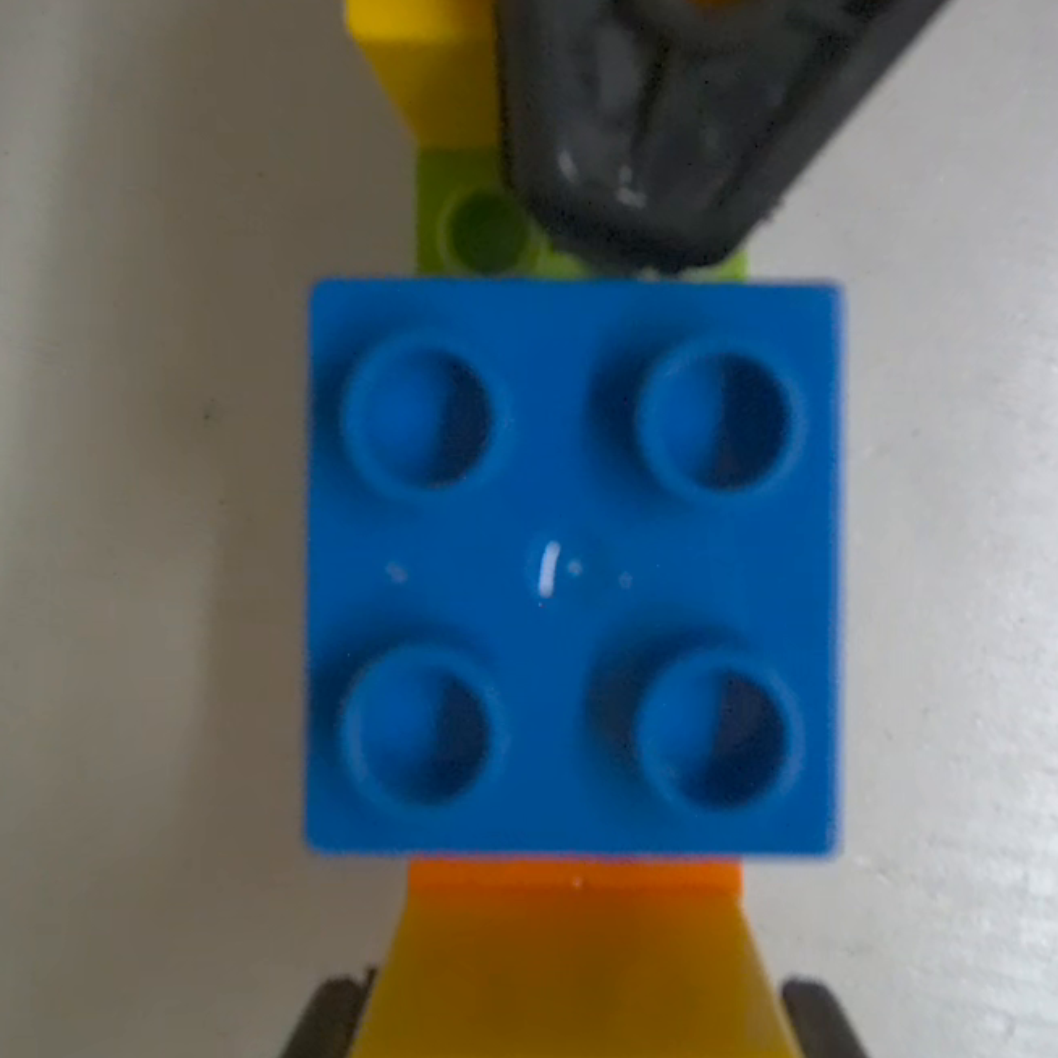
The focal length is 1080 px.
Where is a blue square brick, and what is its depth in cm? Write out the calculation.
Pixel: (573, 447)
Edge pixels: (307, 566), (836, 569)
Size in pixels = sqrt((836 - 307)^2 + (569 - 566)^2) = 529 px
True size ≈ 3.6 cm
Depth = focal length * true size / size in pixels = 1080 * 3.6 / 529 = 7.3 cm
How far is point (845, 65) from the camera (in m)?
0.067
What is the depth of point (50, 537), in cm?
15.7
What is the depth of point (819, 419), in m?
0.073
